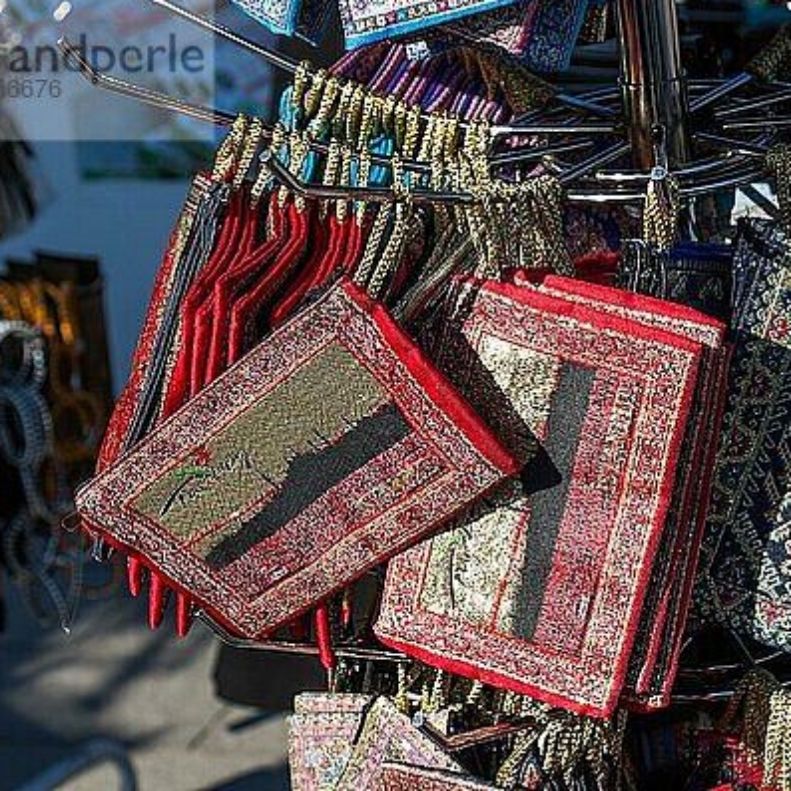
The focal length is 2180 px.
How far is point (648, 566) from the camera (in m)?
0.911
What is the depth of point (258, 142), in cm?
94.6
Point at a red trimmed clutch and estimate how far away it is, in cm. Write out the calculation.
Position in the image: (297, 469)
Opposite edges: (122, 548), (453, 393)
Apparent size = √((453 − 122)² + (548 − 393)²) = 365 px
Actual size ≈ 15.5 cm
Depth = focal length × actual size / apparent size = 2180 × 15.5 / 365 = 92.6 cm
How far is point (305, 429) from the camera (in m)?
0.924
